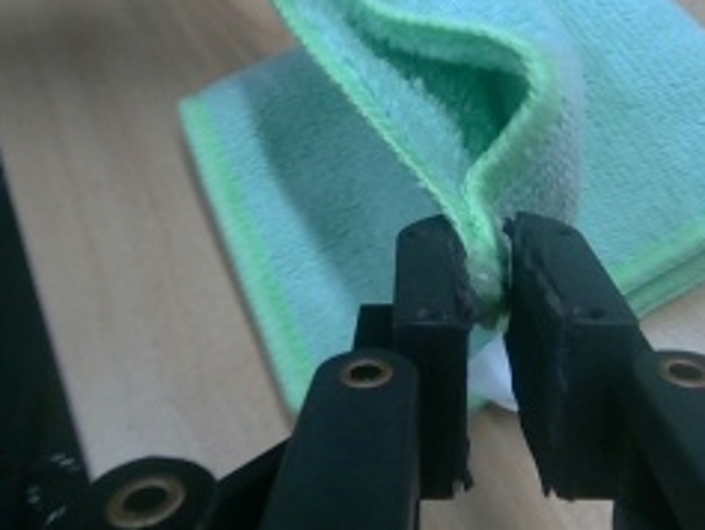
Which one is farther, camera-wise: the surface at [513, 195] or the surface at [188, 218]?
I think the surface at [188, 218].
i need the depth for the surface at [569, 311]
Looks like 6.9 cm.
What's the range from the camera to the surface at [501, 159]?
It's roughly 8.6 cm from the lens.
